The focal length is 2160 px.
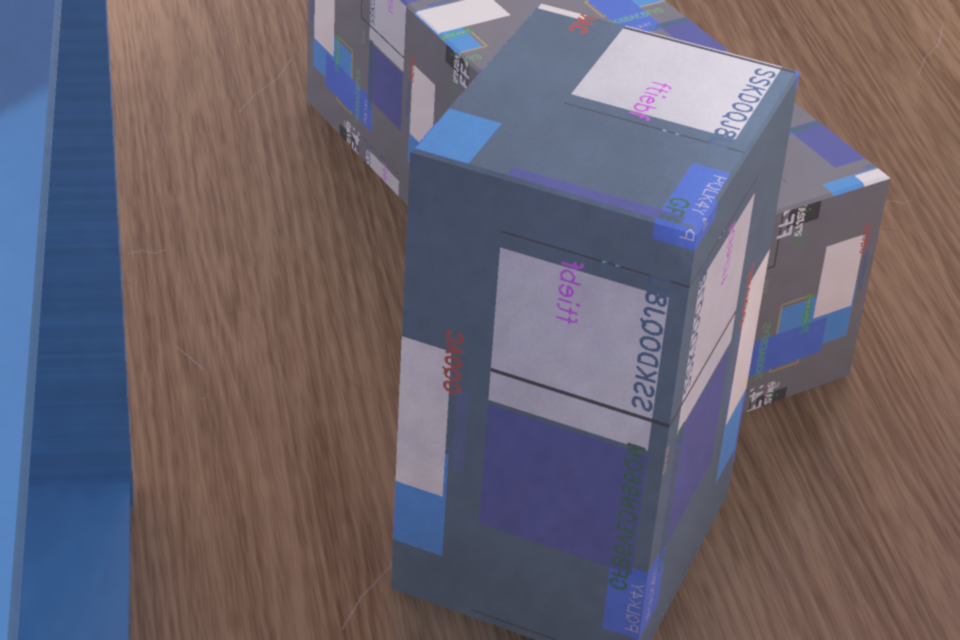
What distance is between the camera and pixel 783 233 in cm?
56.3

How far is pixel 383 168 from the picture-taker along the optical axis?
677mm

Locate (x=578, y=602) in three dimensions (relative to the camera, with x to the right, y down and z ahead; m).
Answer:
(0.023, 0.067, 0.512)

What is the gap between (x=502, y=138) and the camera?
0.462m

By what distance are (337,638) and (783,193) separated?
0.164 m

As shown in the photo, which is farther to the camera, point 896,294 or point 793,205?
point 896,294

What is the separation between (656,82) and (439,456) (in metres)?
0.100

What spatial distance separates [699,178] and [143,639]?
178 mm

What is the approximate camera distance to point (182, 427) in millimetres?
581

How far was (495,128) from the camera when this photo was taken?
465 millimetres

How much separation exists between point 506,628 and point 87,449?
0.114 meters

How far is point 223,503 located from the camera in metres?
0.558

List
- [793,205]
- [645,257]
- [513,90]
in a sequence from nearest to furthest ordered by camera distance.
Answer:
[645,257] < [513,90] < [793,205]

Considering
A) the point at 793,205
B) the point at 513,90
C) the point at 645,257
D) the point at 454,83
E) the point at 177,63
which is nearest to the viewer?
the point at 645,257

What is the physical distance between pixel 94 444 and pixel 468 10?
0.583ft

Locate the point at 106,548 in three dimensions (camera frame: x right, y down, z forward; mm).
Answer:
(-92, 56, 531)

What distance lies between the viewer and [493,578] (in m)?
0.519

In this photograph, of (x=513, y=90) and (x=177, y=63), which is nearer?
(x=513, y=90)

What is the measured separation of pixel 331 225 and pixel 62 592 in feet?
0.586

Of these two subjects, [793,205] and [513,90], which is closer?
[513,90]

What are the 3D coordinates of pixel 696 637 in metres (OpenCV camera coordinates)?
(0.053, 0.078, 0.530)

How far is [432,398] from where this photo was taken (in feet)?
1.622

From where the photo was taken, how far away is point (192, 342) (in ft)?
2.003
